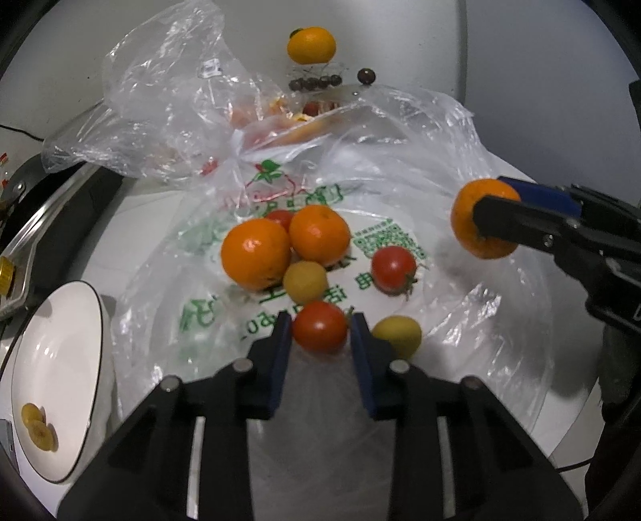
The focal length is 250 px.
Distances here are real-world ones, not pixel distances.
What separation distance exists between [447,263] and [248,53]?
58.0 cm

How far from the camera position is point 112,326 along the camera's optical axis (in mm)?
105

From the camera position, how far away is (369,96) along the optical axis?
0.610ft

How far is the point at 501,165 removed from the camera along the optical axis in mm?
270

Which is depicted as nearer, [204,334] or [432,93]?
[204,334]

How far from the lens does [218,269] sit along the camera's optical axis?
16.6cm

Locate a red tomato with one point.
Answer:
(319, 327)

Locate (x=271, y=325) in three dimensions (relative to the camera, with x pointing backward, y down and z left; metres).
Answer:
(-0.138, 0.039, 0.028)

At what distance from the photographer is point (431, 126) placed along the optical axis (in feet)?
0.60

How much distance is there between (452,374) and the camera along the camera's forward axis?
0.344 ft

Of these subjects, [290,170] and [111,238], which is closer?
[290,170]

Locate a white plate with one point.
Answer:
(56, 361)

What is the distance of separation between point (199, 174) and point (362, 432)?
303 millimetres

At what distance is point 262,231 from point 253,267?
21 mm

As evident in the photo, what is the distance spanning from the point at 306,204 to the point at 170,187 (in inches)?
8.46

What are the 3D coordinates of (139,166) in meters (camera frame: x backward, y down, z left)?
(-0.258, -0.130, 0.251)

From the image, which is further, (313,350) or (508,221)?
(313,350)

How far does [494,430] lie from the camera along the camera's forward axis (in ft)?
0.15

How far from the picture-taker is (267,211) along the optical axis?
0.21 meters

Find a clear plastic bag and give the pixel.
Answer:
(441, 168)
